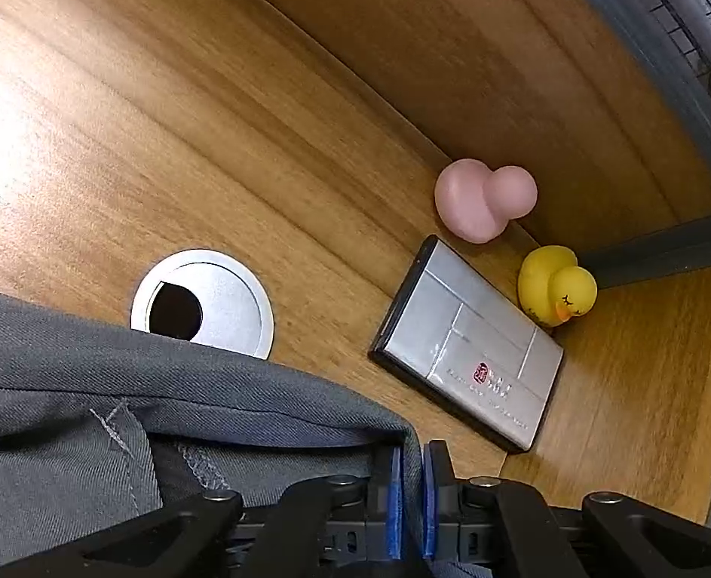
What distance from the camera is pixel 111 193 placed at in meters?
0.217

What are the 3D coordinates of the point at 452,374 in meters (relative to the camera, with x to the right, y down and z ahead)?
(0.047, 0.042, 0.268)

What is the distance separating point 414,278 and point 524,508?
0.632 feet

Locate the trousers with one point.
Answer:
(50,412)

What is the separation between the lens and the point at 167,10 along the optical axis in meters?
0.241

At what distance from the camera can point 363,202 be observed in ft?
0.910

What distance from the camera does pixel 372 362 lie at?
10.35 inches

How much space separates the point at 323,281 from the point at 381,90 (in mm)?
114

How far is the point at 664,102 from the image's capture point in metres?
0.217

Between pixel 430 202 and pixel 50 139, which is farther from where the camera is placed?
pixel 430 202

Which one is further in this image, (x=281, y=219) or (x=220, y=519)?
(x=281, y=219)

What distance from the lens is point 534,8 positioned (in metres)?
0.214

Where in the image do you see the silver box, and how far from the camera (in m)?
[469, 352], 0.275 m

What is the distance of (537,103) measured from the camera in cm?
25.4

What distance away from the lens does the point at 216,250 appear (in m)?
0.236

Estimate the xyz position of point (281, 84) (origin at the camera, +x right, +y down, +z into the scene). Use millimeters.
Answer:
(-39, -102, 266)

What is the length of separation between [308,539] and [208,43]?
0.244 m
